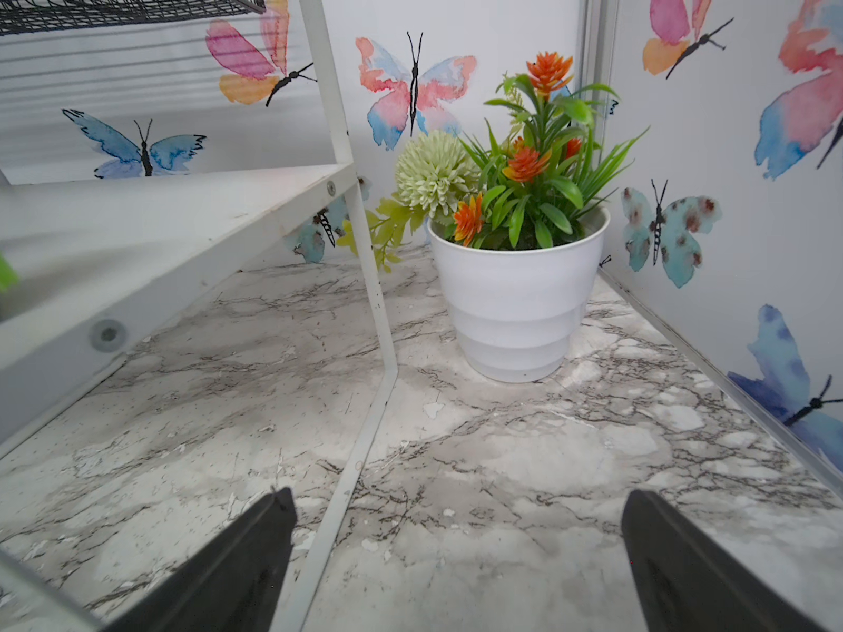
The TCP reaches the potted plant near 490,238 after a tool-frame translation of 26 mm right, 24 mm up and 173 mm forward.
